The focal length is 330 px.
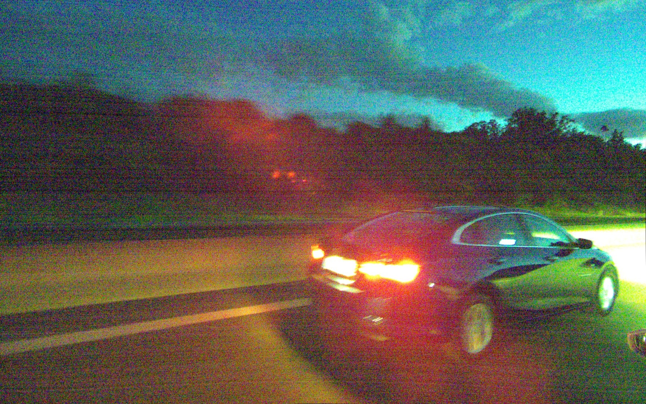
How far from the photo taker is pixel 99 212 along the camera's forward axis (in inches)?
898

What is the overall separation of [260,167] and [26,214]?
1671 cm

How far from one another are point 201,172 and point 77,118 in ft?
41.0

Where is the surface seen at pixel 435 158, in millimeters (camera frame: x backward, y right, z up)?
(-57773, 19230, 7745)

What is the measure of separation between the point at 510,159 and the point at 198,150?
2653 inches

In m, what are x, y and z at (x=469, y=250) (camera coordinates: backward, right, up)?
(-2.80, 1.22, -0.38)

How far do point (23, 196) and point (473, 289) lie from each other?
94.7 feet

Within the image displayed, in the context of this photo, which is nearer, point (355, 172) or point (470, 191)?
point (355, 172)

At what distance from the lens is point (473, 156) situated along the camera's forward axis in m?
66.9

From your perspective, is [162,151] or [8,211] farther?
[162,151]

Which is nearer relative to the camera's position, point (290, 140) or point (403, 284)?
point (403, 284)

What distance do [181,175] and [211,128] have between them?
688 centimetres

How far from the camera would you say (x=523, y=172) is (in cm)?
6275

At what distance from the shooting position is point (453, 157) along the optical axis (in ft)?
203

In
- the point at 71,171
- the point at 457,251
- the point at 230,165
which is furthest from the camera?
the point at 230,165

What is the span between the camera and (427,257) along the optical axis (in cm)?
289

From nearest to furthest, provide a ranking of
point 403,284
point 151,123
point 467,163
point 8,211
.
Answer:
point 403,284 < point 8,211 < point 151,123 < point 467,163

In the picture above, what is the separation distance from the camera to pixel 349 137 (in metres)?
49.3

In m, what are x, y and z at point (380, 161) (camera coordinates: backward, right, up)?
(-48.36, 8.07, 6.03)

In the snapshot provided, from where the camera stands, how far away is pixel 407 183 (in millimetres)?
42619

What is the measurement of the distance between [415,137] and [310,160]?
24957 millimetres

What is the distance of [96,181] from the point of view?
23891mm

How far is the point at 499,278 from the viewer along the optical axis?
3.29 metres
